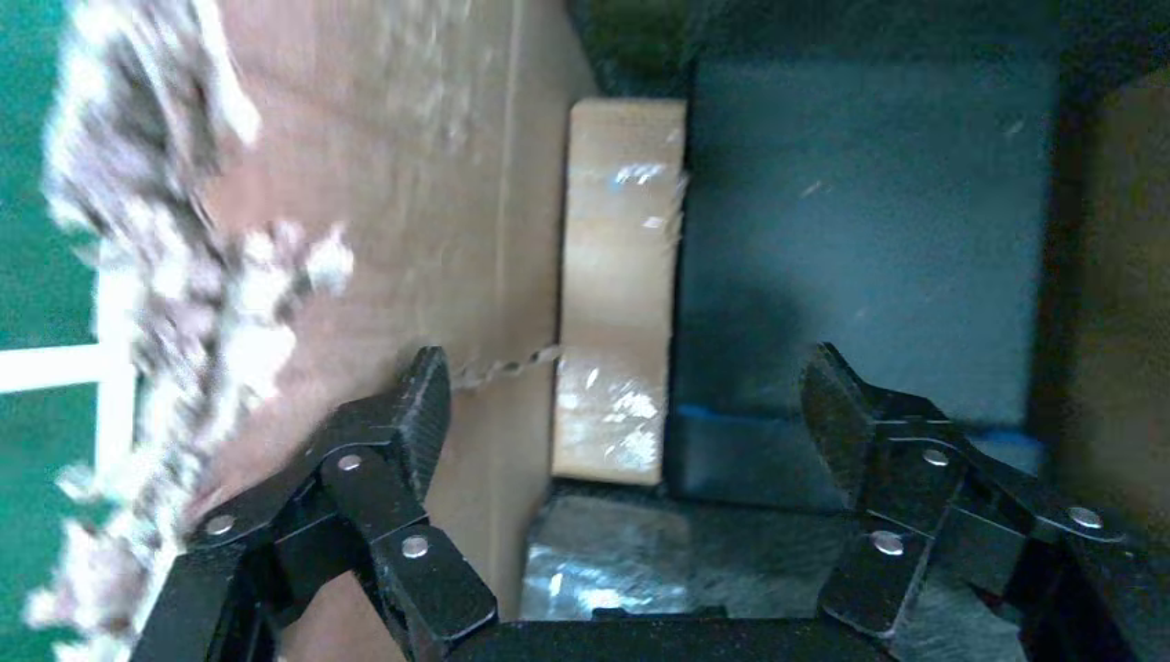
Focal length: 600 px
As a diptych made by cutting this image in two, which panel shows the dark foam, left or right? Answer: right
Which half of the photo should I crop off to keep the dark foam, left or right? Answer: left
